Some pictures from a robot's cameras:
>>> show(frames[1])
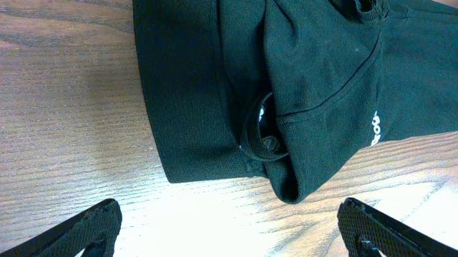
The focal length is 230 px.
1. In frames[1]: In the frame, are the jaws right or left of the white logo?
left
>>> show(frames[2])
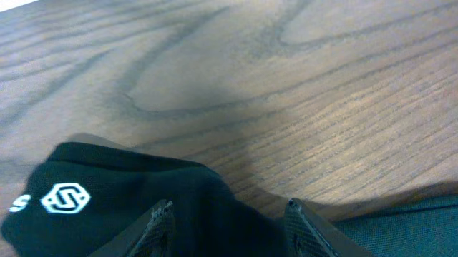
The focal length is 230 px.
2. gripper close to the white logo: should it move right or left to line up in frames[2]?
left
